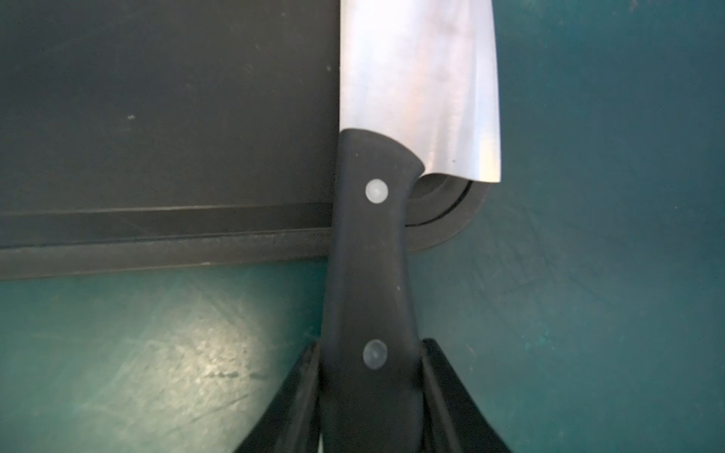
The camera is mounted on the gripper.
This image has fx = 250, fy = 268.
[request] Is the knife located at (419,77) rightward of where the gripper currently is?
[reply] yes
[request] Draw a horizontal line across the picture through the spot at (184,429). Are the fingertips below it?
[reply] no
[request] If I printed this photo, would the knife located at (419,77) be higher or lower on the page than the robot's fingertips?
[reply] higher
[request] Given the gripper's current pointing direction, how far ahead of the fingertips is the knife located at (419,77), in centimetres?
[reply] approximately 5.7cm
